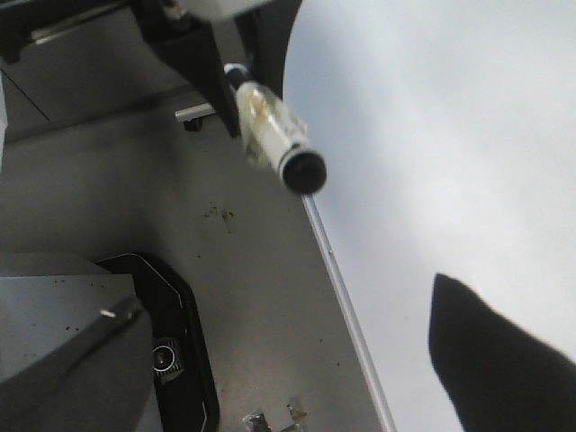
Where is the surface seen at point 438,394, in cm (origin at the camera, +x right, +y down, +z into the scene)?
(13.0, 15.9, 37.8)

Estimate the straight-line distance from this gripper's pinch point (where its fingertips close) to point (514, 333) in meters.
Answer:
0.051

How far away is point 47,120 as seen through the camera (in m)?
1.214

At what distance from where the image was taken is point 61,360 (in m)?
0.081

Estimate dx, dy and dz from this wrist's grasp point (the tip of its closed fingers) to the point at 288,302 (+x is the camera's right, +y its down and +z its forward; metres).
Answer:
(0.005, 0.211, 0.995)

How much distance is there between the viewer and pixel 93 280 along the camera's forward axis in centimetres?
78.9

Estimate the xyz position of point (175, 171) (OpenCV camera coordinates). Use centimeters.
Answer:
(-30.2, -9.5, 122.7)

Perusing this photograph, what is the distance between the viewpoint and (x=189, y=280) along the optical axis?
1.127 metres

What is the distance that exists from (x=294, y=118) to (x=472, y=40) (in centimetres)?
23.1

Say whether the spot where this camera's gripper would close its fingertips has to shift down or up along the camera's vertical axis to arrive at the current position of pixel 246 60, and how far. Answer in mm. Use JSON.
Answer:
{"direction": "up", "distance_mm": 94}

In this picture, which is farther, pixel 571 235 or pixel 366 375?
pixel 366 375

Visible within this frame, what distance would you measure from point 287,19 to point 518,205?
8.80 inches

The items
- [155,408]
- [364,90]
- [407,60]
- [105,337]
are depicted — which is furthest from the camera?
[155,408]

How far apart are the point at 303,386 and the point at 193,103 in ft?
2.596

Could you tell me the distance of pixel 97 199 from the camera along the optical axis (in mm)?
1197

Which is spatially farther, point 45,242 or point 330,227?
point 45,242

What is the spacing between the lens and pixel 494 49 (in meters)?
0.317

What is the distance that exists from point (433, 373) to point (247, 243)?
81.6 centimetres

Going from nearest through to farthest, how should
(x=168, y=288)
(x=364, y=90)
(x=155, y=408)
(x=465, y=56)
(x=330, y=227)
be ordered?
(x=465, y=56)
(x=364, y=90)
(x=330, y=227)
(x=155, y=408)
(x=168, y=288)

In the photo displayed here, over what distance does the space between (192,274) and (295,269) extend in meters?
0.265

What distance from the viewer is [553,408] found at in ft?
0.216

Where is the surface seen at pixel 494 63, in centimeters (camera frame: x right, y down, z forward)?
(14.9, -10.1, 31.8)

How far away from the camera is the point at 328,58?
1.500ft

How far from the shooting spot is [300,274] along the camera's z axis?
1.136 m

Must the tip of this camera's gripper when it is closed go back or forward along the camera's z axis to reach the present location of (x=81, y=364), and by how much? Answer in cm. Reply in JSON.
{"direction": "back", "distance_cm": 3.6}

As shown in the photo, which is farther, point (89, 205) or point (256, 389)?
point (89, 205)

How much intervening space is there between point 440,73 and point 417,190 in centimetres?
9.6
